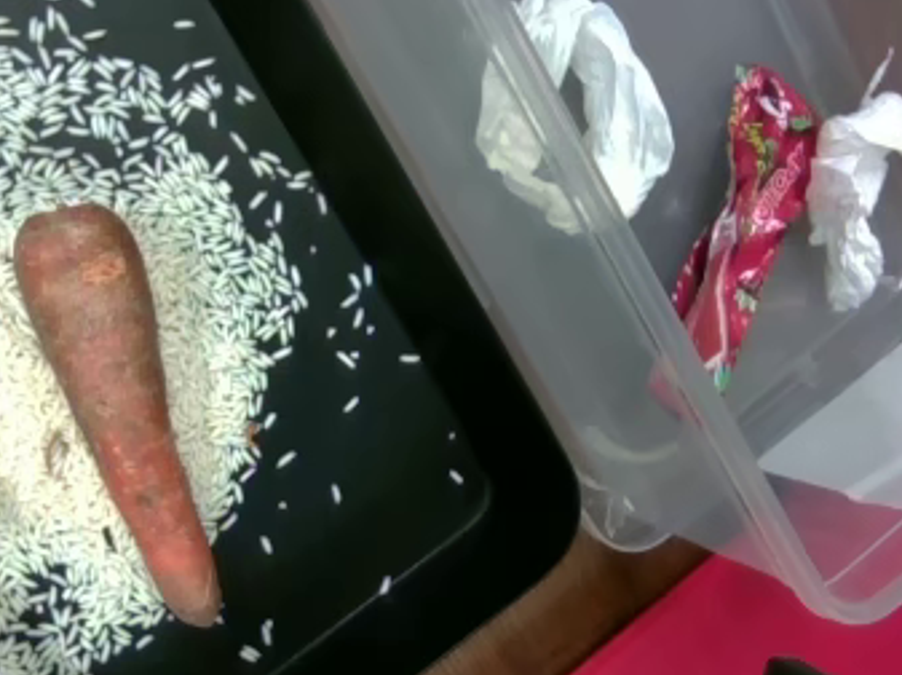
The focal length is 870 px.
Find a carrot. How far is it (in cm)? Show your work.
Position in the image: (76, 247)
Edges: (62, 211), (184, 619)
Span in the image = sqrt((184 - 62)^2 + (619 - 211)^2) = 426 px
Physical span: about 12.0 cm
Depth = focal length * physical span / span in the image = 870 * 12.0 / 426 = 24.5 cm
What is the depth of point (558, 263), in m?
0.226
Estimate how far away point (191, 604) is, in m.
0.254
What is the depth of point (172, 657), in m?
0.271
